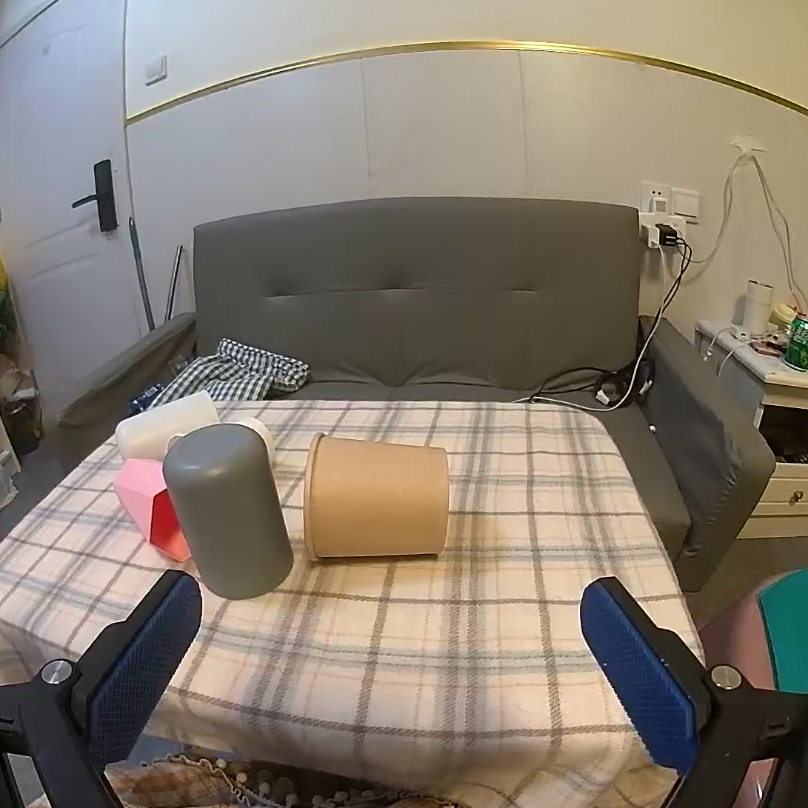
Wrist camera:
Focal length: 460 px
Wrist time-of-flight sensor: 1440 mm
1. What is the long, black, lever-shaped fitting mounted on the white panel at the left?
A door handle
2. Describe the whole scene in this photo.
A table with a plaid cloth stands in front of a padded sofa in a room with pale walls. Several cup-like containers are grouped on the left and middle of the table, some of them lying on their sides. A door is on the left, and a small white cabinet and some cables are on the right.
3. How wide does the hand have to open to take the tan paper cup at x=375, y=495? Answer in cm.
8.8 cm
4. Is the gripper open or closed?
Open
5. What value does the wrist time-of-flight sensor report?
1440 mm
